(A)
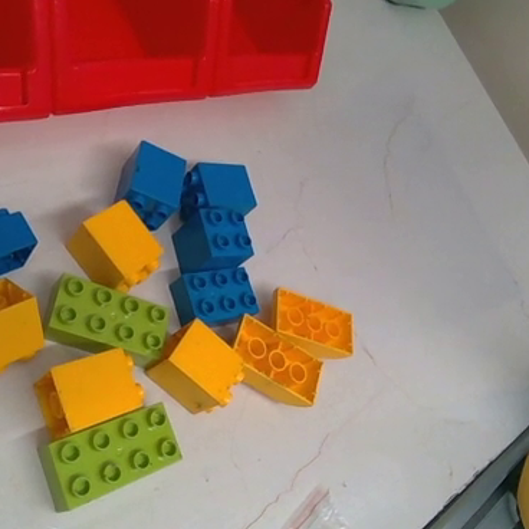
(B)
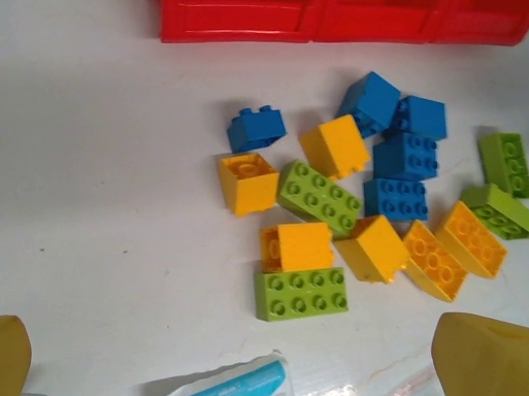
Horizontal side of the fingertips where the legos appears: right
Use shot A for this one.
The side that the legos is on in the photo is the left.
